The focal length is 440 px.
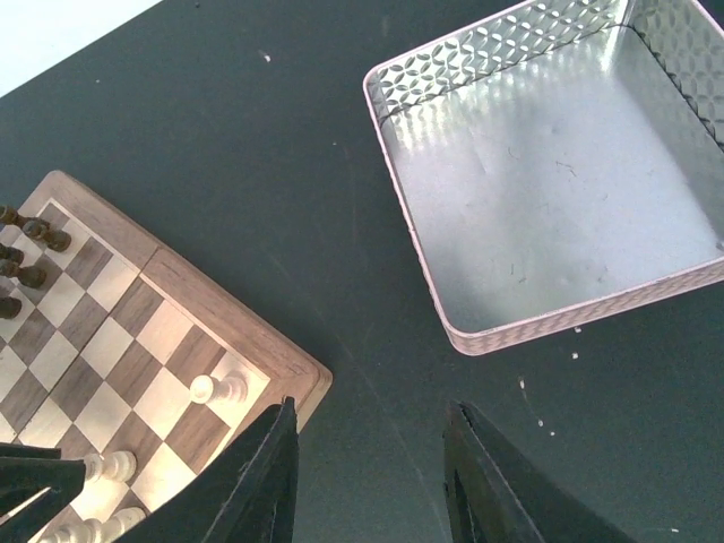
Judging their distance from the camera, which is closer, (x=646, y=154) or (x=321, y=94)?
(x=646, y=154)

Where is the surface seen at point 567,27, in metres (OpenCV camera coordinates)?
(0.129, -0.151, 0.270)

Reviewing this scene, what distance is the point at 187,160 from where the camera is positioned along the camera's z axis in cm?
34.5

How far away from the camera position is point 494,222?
25.8 cm

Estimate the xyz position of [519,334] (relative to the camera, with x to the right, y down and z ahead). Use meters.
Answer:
(0.078, 0.029, 0.212)

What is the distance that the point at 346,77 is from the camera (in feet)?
1.079

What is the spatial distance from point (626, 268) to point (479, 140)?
11.4cm

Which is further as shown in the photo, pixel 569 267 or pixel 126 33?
pixel 126 33

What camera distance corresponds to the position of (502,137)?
27.5 cm

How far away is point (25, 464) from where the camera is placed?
0.181 m

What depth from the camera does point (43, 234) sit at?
12.11 inches

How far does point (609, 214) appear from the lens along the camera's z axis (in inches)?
9.54

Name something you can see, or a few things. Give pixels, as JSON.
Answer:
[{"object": "silver tray", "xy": [407, 225]}]

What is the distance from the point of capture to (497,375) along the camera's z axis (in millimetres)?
234

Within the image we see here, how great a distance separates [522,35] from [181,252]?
0.266 m

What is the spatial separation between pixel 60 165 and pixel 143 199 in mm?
108

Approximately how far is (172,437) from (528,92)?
11.76 inches

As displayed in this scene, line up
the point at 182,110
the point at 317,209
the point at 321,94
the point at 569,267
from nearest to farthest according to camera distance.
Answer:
the point at 569,267 < the point at 317,209 < the point at 321,94 < the point at 182,110
